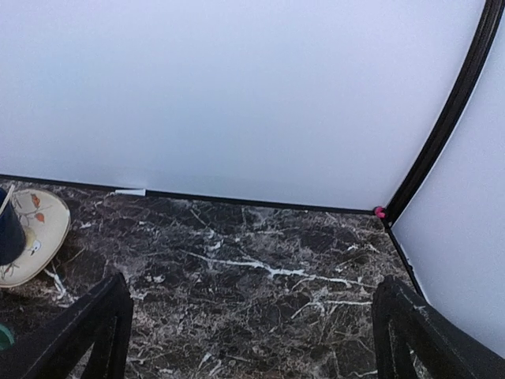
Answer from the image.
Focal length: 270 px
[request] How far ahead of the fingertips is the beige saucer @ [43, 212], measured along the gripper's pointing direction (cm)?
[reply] Roughly 22.7 centimetres.
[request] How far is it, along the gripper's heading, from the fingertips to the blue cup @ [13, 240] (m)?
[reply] Roughly 0.134 metres.
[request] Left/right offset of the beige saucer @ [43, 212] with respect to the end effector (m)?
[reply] 0.344 metres to the left.
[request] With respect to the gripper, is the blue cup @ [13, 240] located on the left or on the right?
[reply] Left.
